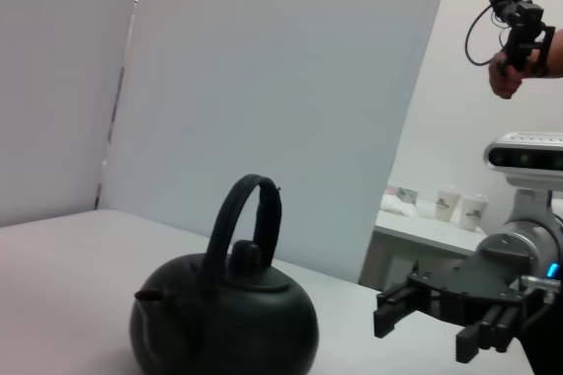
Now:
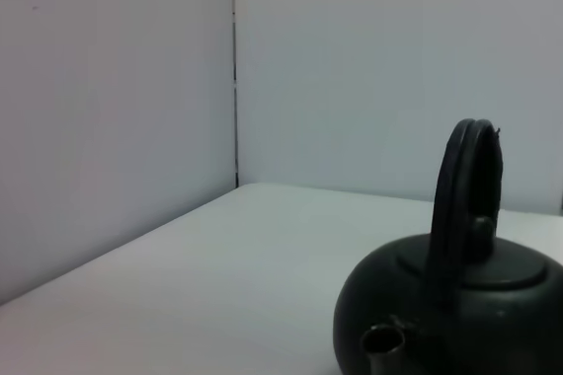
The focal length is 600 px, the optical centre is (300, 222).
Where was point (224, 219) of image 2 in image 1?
[74, 232]
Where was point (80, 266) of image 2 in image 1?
out of view
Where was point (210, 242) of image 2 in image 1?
[55, 247]
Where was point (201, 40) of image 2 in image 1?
[89, 77]
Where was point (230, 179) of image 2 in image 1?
[90, 201]
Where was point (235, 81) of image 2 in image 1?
[112, 123]
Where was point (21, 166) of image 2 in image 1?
out of view
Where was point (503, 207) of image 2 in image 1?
[317, 270]
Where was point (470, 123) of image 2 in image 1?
[254, 176]
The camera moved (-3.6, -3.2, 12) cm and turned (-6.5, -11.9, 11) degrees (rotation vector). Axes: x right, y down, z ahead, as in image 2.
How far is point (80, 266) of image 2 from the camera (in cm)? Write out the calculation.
In image 1: out of view, so can't triangulate
Depth by eye ≈ 52.5 cm
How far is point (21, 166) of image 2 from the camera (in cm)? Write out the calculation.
In image 1: out of view, so can't triangulate
Depth by eye ≈ 45.5 cm
